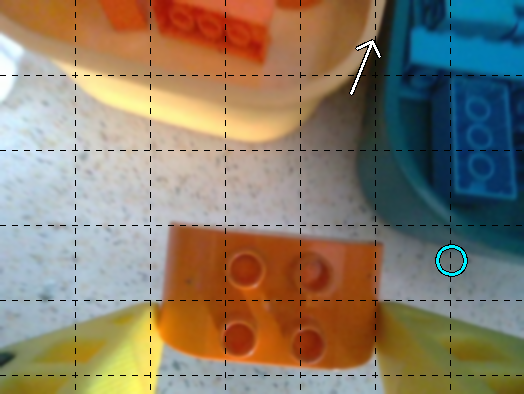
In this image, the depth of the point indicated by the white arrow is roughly 0.122 m.
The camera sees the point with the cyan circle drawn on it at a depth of 0.174 m.
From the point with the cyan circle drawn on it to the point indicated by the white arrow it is 0.123 m.
